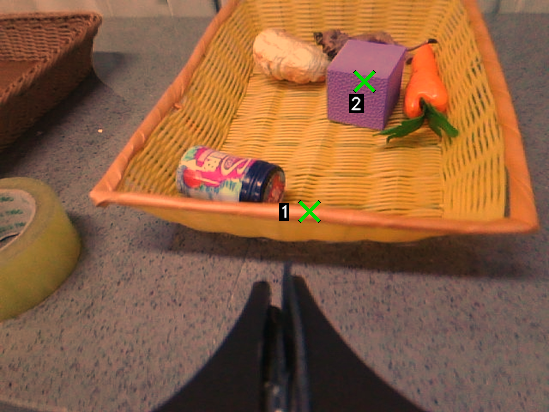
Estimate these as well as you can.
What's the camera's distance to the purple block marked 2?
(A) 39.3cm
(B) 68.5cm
A

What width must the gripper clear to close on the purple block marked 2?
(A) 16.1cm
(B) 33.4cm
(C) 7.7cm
C

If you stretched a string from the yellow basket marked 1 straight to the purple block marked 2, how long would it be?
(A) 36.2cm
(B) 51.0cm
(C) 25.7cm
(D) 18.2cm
D

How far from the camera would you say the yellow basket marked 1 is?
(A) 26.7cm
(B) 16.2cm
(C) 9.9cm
A

